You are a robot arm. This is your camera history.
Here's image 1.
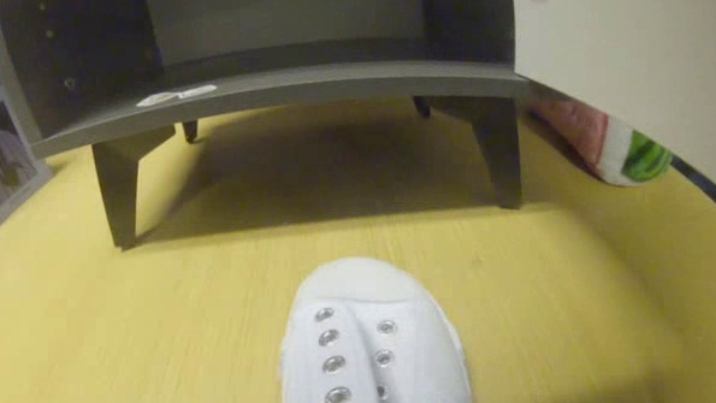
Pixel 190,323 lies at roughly 9.6in from the camera.
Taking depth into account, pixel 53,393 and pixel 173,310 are 4.7in apart.
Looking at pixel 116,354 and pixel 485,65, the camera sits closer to pixel 116,354.
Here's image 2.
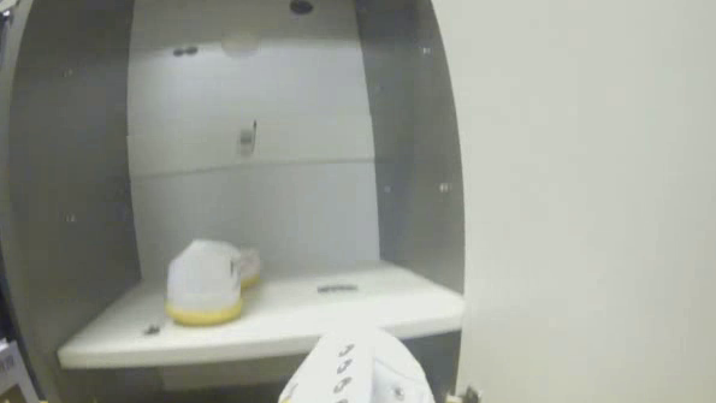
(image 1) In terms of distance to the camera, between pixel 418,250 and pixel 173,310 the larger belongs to pixel 418,250.
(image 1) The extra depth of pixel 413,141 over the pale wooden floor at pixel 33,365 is 10.9in.
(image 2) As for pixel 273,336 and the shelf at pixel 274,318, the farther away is the shelf at pixel 274,318.
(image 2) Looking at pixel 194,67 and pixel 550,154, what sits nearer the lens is pixel 550,154.
